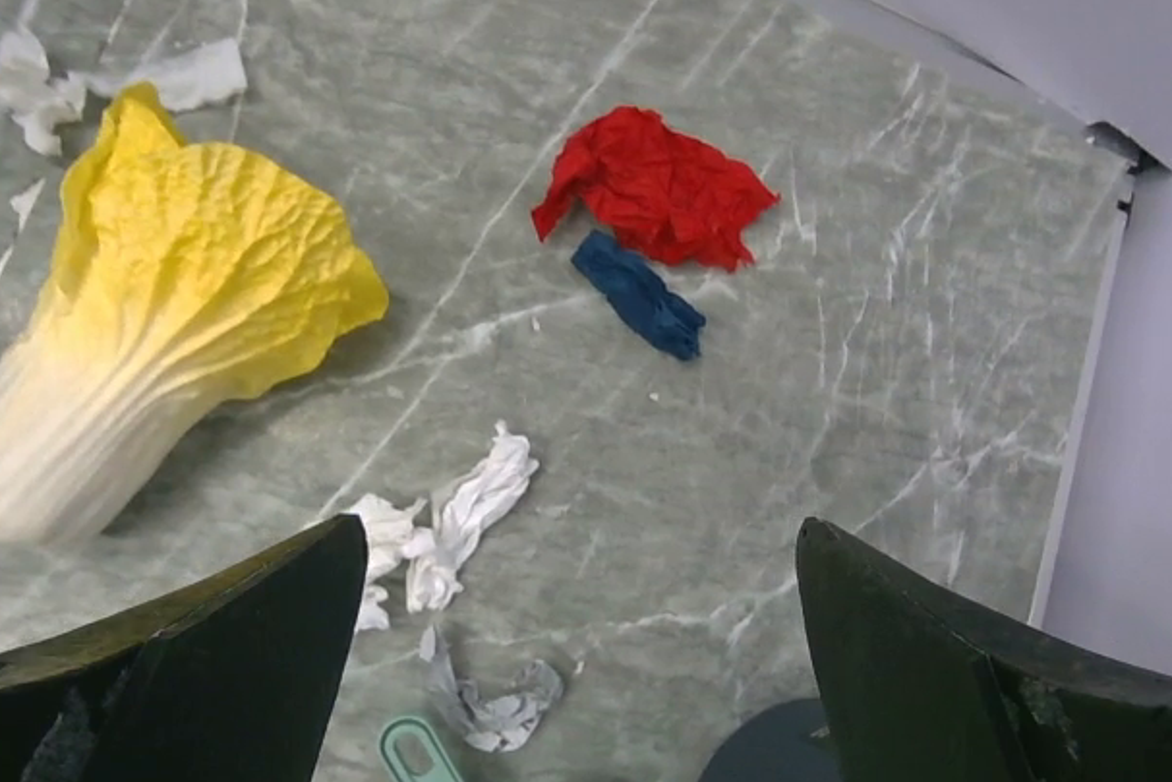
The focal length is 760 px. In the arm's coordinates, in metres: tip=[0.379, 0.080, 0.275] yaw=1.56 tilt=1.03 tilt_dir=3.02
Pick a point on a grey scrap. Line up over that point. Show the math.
Grey scrap: pixel (501, 724)
Going straight down, the gripper lands at: (509, 547)
Gap right in the picture ~ -0.002 m
Gap up in the picture ~ -0.088 m
Picture right, in the arm's axes = (cos(yaw), sin(yaw)) = (cos(1.56), sin(1.56)) = (0.011, 1.000)
Picture up, in the arm's axes = (-sin(yaw), cos(yaw)) = (-1.000, 0.011)
Move = gap right * picture right + gap up * picture up = -0.002 * (0.011, 1.000) + (-0.088) * (-1.000, 0.011) = (0.088, -0.003) m
New position = tip + move = (0.379, 0.080) + (0.088, -0.003) = (0.467, 0.077) m
Distance to move = sqrt(0.088**2 + (-0.003)**2) = 0.088 m
Lined up before the move (within 0.02 m)? 0.088 >= 0.02, so no
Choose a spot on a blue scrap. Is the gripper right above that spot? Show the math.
Blue scrap: pixel (652, 310)
Going straight down, the gripper lands at: (509, 547)
Gap right in the picture ~ 0.075 m
Gap up in the picture ~ 0.130 m
Picture right, in the arm's axes = (cos(yaw), sin(yaw)) = (cos(1.56), sin(1.56)) = (0.011, 1.000)
Picture up, in the arm's axes = (-sin(yaw), cos(yaw)) = (-1.000, 0.011)
Move = gap right * picture right + gap up * picture up = 0.075 * (0.011, 1.000) + 0.130 * (-1.000, 0.011) = (-0.129, 0.076) m
New position = tip + move = (0.379, 0.080) + (-0.129, 0.076) = (0.250, 0.156) m
Distance to move = sqrt((-0.129)**2 + 0.076**2) = 0.150 m
Lined up (within 0.02 m)? 0.150 >= 0.02, so no
